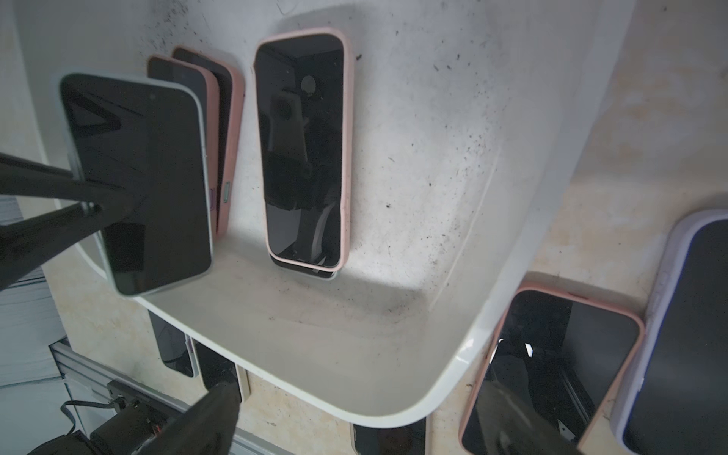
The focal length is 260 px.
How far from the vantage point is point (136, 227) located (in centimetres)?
18.1

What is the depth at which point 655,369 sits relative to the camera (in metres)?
0.15

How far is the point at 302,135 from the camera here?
18.0 centimetres

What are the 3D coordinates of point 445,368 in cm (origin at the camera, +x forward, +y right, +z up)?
(12.4, 4.2, -5.9)

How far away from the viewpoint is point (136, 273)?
0.19m

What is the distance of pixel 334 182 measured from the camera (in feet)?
0.60

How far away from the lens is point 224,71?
201mm

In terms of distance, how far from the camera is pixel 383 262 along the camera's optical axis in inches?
8.17

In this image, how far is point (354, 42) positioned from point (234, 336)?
21.4 centimetres

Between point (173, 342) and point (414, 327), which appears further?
point (173, 342)

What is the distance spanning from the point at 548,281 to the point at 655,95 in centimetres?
10.5

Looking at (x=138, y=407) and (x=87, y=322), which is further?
(x=87, y=322)

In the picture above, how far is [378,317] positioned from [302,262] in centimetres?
7.9

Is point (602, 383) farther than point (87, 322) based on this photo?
No

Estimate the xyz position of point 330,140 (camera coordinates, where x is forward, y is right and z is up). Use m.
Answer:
(0.175, -0.020, 0.063)

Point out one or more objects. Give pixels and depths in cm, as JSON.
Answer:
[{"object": "pale-cased phone", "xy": [146, 185], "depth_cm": 17.6}]

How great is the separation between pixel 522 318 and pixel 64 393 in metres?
0.86

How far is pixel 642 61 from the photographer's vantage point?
12.7cm
